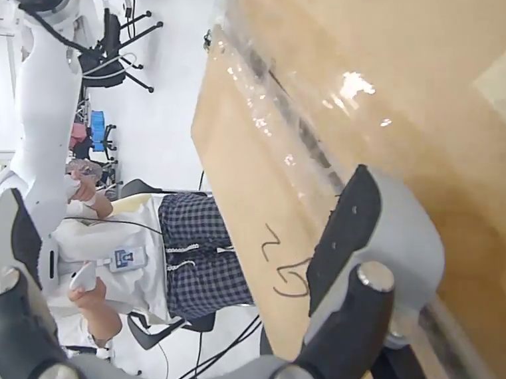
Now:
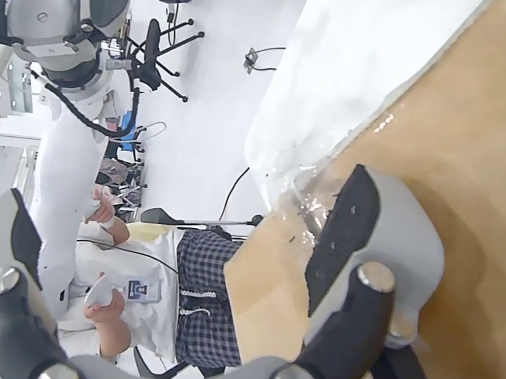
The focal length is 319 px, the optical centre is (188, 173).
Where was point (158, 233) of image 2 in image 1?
[139, 202]
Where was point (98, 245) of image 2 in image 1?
[82, 221]
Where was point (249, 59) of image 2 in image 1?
[208, 40]
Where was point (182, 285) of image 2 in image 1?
[167, 244]
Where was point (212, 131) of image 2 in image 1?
[180, 116]
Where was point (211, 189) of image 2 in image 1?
[186, 172]
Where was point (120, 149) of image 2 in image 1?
[92, 150]
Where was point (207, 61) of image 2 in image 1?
[168, 51]
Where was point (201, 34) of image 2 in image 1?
[160, 23]
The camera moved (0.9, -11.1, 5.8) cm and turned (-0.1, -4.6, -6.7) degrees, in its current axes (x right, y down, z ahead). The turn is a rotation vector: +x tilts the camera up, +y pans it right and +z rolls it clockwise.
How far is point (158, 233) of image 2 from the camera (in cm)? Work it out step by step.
Match in image 1: (139, 202)
Lens distortion: small
With the camera's turn undone = (139, 202) rotated by (0.1, 4.6, 6.7) degrees = (162, 197)
Parallax in y = 197 − 233 = -36 px
Pixels from centre = 197 − 173 = 24 px
Depth = (focal length × move down − pixels from centre × move ahead) ÷ parallax = (319 × (-11.1) − 24 × 5.8) ÷ (-36) = (-3540.9 − 139.2) ÷ (-36) = -3680.1 ÷ (-36) = 102.2 cm
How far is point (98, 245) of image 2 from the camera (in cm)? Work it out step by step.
Match in image 1: (82, 221)
Lens distortion: small
With the camera's turn undone = (82, 221) rotated by (0.1, 4.6, 6.7) degrees = (105, 208)
Parallax in y = 208 − 245 = -37 px
Pixels from centre = 208 − 173 = 35 px
Depth = (focal length × move down − pixels from centre × move ahead) ÷ parallax = (319 × (-11.1) − 35 × 5.8) ÷ (-37) = (-3540.9 − 203) ÷ (-37) = -3743.9 ÷ (-37) = 101.2 cm
